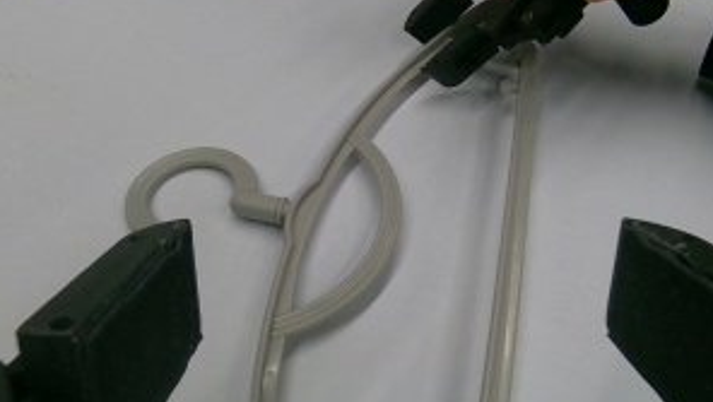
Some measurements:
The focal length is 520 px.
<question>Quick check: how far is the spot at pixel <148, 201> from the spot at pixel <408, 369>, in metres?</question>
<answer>Approximately 0.149 metres.</answer>
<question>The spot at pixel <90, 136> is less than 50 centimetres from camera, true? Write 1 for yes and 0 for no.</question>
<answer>1</answer>
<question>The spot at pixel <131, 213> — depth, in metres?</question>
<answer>0.250 metres or so.</answer>
